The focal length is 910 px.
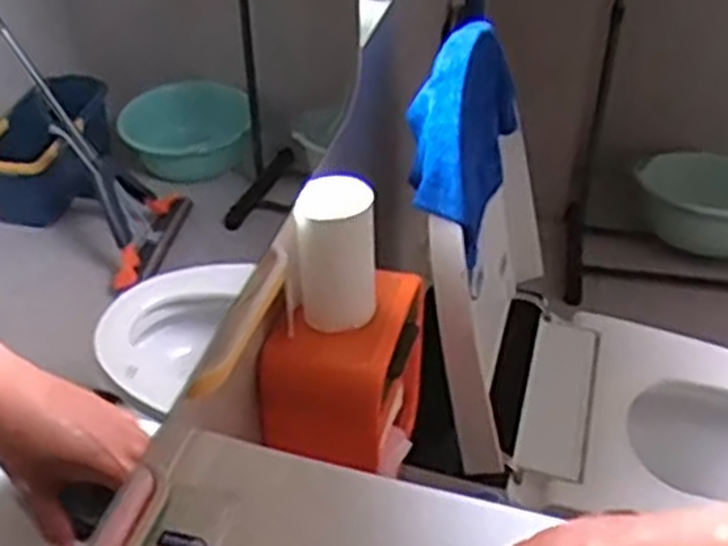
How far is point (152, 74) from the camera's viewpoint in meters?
2.479

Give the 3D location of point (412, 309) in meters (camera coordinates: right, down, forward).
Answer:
(0.046, 0.035, 0.876)

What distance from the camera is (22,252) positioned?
7.549ft

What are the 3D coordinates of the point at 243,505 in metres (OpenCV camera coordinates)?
(-0.083, 0.160, 0.628)

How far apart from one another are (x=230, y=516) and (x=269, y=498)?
3.0 centimetres

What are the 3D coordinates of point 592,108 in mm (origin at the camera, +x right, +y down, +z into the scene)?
(515, -372, 2063)

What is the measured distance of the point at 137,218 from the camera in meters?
2.100

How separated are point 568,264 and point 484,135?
1006 mm

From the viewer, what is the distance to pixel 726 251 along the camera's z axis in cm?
208.1

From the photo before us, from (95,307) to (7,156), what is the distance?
17.27 inches

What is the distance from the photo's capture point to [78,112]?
2383 mm

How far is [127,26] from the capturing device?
240.7 centimetres

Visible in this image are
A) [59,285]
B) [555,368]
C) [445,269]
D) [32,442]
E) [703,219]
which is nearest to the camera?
[32,442]

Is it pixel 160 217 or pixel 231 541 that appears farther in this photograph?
pixel 160 217

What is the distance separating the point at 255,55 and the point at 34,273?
794 millimetres

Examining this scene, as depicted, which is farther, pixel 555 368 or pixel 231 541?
pixel 555 368

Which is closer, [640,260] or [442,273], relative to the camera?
[442,273]

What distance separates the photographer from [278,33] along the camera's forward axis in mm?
2195

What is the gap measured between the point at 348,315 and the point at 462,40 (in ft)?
1.132

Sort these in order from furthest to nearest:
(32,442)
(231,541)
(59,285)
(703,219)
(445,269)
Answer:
1. (59,285)
2. (703,219)
3. (445,269)
4. (231,541)
5. (32,442)

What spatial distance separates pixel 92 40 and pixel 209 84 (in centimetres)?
36.2

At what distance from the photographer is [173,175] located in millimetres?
2501

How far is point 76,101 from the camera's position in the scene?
7.812 feet
